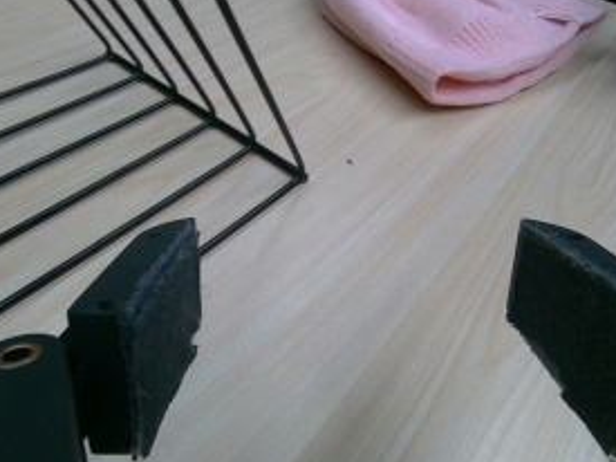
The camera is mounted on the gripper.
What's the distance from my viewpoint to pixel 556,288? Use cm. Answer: 8.6 cm
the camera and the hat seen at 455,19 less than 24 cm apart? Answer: no
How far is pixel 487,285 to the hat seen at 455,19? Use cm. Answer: 20.0 cm
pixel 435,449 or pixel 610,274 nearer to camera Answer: pixel 610,274
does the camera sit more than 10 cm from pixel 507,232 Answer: yes
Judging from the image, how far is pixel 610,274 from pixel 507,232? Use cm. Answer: 17.0 cm
